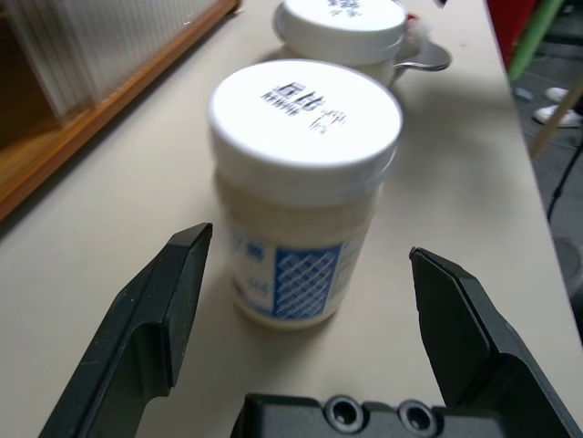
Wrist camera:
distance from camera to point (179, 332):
7.7 centimetres.
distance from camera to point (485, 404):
7.3 centimetres.
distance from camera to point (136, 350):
6.7 centimetres.
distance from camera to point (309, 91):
11.0 centimetres.
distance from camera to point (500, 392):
7.1 centimetres.
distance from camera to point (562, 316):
17.5 centimetres.
